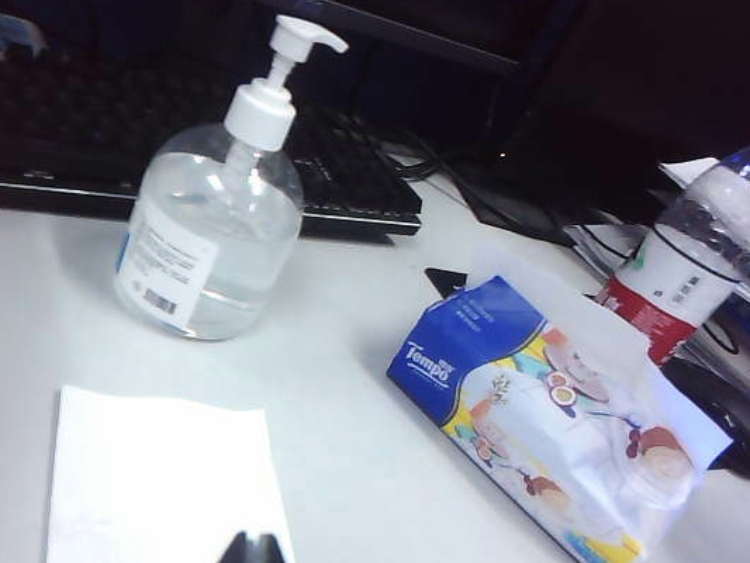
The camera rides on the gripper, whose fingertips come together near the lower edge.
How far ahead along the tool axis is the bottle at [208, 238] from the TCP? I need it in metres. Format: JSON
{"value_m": 0.212}
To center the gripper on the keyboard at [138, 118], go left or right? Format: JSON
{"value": "left"}
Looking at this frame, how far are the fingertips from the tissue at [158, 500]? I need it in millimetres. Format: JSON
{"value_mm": 179}
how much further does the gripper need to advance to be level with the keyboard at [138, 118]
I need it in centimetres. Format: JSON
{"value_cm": 36.6}
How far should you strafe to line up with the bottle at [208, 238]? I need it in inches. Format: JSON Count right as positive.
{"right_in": -1.7}
